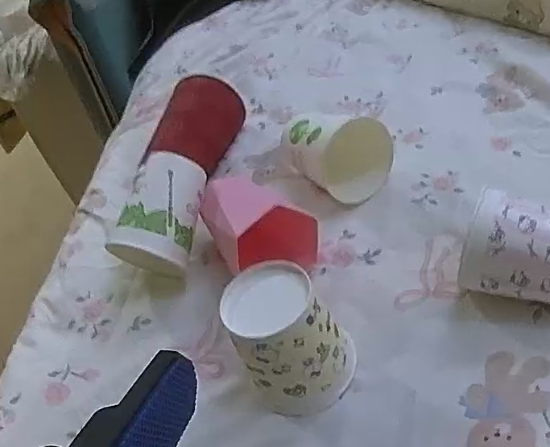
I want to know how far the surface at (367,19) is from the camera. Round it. Around 65cm
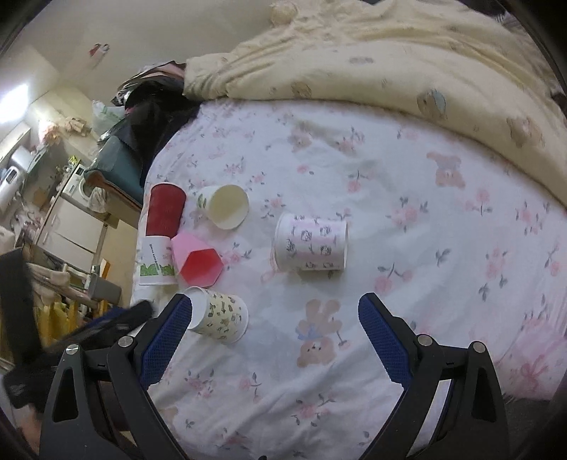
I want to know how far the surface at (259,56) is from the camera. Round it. Around 56cm
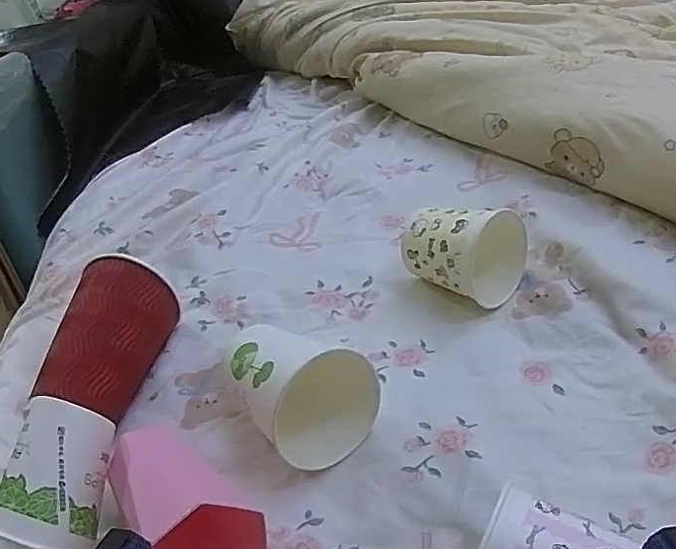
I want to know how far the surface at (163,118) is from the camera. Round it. Around 86cm
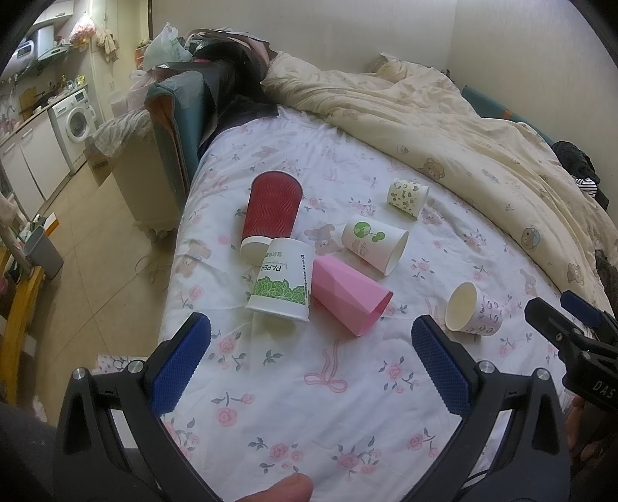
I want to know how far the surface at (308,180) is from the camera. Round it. Around 46cm
